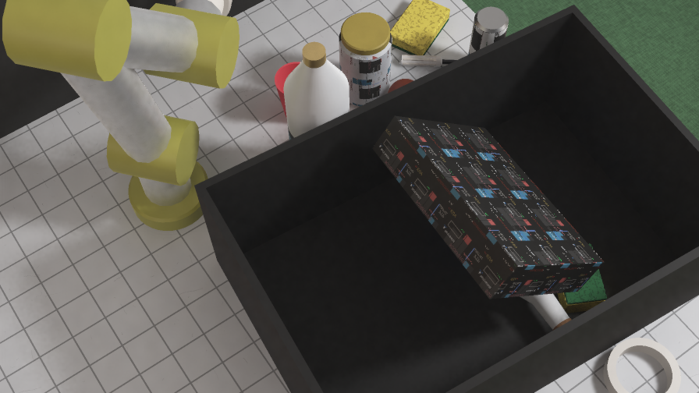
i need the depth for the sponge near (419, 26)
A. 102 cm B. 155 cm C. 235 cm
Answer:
B
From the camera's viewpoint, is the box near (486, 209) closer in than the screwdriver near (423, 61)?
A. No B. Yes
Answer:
B
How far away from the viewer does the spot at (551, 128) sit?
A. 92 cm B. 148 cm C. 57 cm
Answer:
B
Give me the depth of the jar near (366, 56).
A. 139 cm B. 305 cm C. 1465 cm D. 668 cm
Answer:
A
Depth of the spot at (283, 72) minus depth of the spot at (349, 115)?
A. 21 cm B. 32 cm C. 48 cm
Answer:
A
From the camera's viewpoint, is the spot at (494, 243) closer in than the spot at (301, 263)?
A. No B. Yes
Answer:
B
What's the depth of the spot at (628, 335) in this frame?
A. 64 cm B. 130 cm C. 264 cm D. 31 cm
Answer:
B
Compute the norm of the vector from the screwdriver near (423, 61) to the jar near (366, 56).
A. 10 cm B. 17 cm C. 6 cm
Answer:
B
